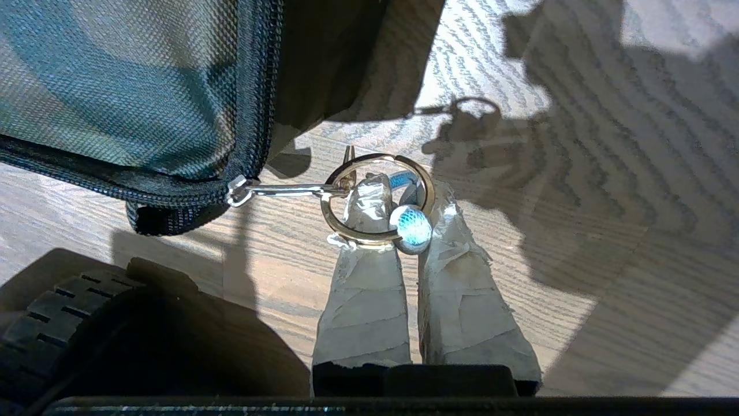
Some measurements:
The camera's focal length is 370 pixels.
- Is it point 636,266 or point 436,22 that's closer to the camera?
- point 436,22
- I want to know how far point 547,230 is from the camera. [centimetres]
- approximately 28.2 cm
- distance from camera to point 490,176 (centimetres)?
- approximately 27.3 cm
- i need the depth for point 720,363
[centimetres]
- approximately 29.8 cm
- From this vantage point, how far off is point 516,187 (centimetres)?
- approximately 27.3 cm
- Checking: how far is point 505,251 from my camera right now (centimetres)?
- approximately 29.8 cm
